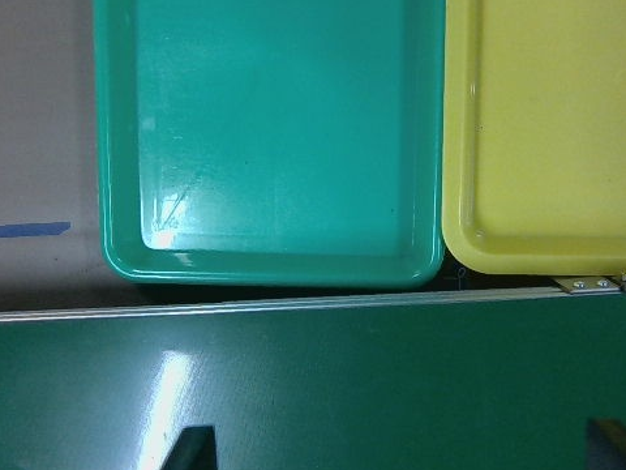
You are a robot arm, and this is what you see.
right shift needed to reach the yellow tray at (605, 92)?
Yes.
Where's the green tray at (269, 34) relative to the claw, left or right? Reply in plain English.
It's left for the green tray at (269, 34).
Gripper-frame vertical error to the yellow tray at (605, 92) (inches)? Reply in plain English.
Nudge it 4.6 inches up.
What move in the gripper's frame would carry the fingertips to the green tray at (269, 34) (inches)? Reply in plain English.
Move the gripper 2.9 inches left, 6.3 inches up and 12.0 inches forward.
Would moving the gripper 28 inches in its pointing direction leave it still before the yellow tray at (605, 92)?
No.
